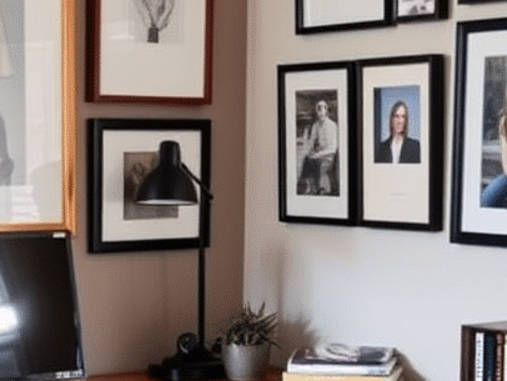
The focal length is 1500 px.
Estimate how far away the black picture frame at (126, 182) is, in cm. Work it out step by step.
Edges: (147, 119), (147, 250)
True span ≈ 30.8 cm
Span in pixels = 250 − 119 = 131 px
Depth = focal length × true span ÷ span in pixels = 1500 × 30.8 ÷ 131 = 352.7 cm
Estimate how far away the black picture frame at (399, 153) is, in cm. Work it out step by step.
Edges: (404, 57), (404, 229)
True span ≈ 37.5 cm
Span in pixels = 229 − 57 = 172 px
Depth = focal length × true span ÷ span in pixels = 1500 × 37.5 ÷ 172 = 327.0 cm
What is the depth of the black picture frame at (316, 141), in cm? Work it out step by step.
Edges: (316, 63), (316, 223)
True span ≈ 37.5 cm
Span in pixels = 223 − 63 = 160 px
Depth = focal length × true span ÷ span in pixels = 1500 × 37.5 ÷ 160 = 351.6 cm
